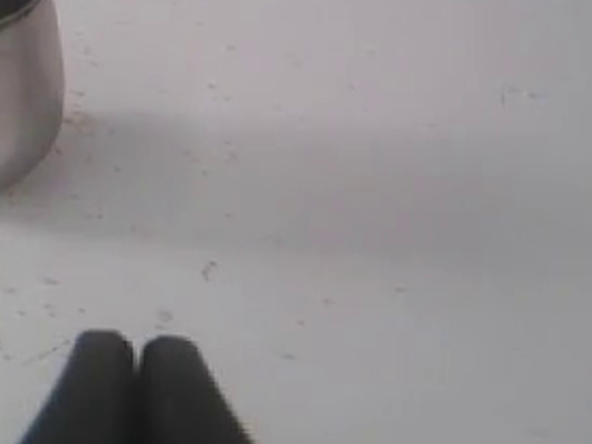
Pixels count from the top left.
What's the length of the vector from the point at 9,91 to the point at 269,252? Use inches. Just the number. 4.2
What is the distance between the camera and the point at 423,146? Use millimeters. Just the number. 429
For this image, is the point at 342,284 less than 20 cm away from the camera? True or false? false
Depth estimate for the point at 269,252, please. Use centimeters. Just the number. 37.8
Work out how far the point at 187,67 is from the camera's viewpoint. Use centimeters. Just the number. 45.7
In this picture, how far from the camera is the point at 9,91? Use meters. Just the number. 0.353
